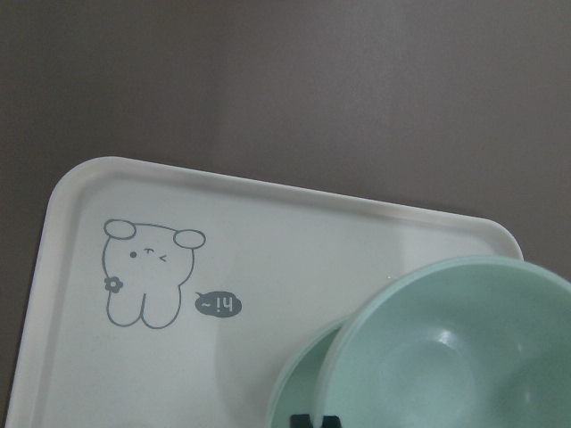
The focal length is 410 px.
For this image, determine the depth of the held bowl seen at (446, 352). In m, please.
0.205
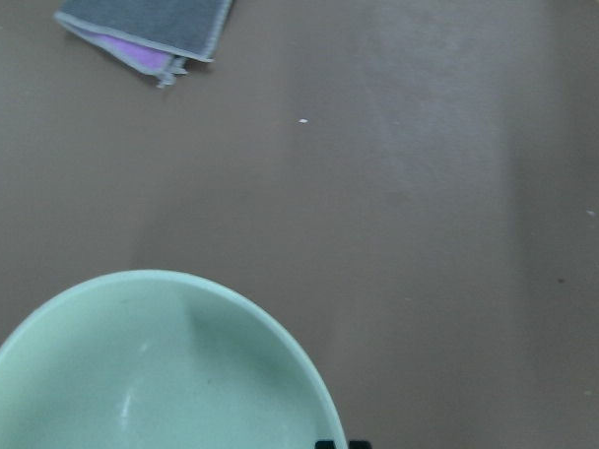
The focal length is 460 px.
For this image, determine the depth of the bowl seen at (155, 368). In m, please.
0.213
